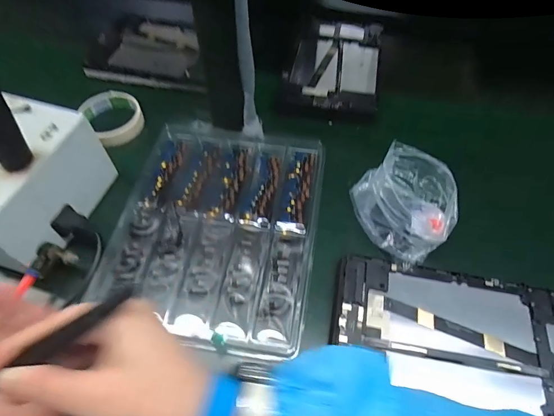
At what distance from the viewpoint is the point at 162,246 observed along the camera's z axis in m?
0.409

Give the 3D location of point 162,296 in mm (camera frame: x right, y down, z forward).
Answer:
(-120, 92, 381)

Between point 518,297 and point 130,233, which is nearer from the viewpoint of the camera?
point 518,297

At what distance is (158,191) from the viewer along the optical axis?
0.456m

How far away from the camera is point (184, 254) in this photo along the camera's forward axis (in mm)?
409

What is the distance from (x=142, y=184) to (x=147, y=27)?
1.143 ft

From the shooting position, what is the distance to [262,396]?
203mm

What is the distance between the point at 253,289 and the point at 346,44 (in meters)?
0.462

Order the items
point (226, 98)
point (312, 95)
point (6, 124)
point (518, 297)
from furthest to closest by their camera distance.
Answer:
point (312, 95)
point (226, 98)
point (518, 297)
point (6, 124)

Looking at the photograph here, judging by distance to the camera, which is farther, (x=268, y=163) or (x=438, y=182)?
(x=268, y=163)

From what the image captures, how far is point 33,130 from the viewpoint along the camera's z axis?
1.269 ft

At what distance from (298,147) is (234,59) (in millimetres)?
138

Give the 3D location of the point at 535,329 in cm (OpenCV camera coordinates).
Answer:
(24.7, 11.6, 34.9)

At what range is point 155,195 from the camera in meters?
0.453

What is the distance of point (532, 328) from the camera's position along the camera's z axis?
35.1cm

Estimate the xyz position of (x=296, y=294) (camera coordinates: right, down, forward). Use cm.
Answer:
(2.0, 9.0, 38.2)

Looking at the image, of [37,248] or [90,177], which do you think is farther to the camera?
[90,177]

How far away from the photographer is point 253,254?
40.7 cm

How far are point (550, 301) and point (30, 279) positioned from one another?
523 mm

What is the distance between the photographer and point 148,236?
0.413 m

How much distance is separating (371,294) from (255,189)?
188 mm

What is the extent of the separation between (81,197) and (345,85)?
399 mm

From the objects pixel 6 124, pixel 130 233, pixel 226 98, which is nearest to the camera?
pixel 6 124
